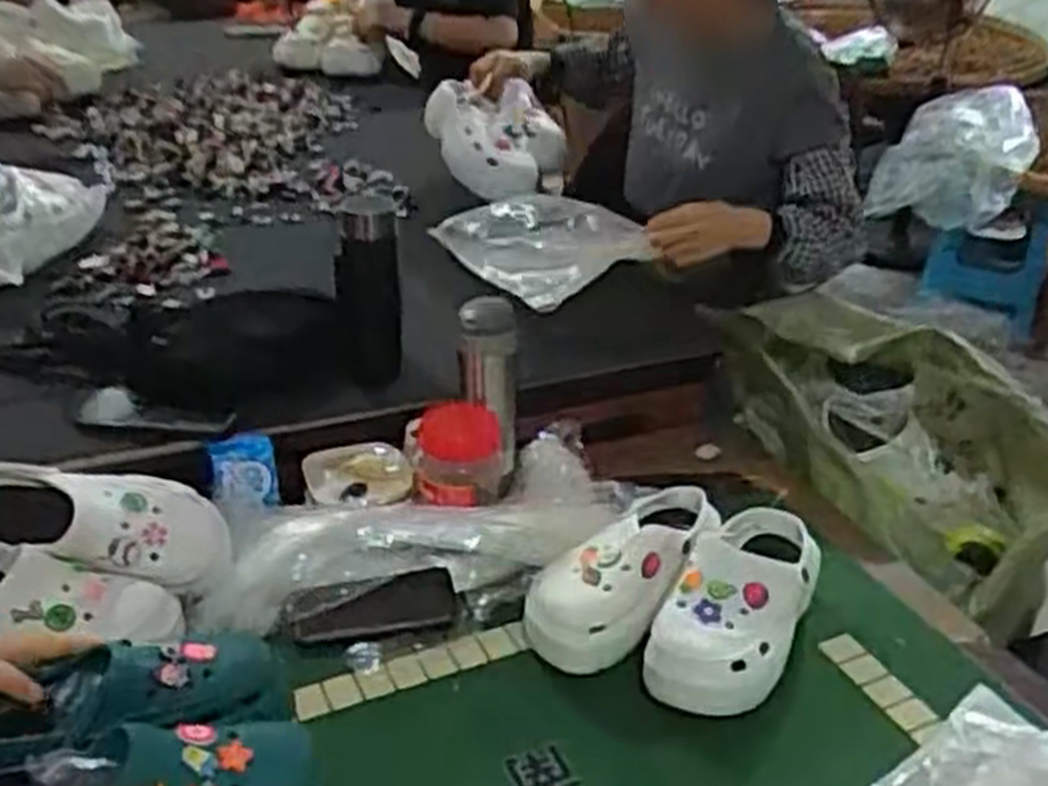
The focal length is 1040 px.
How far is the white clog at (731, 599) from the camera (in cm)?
98.0
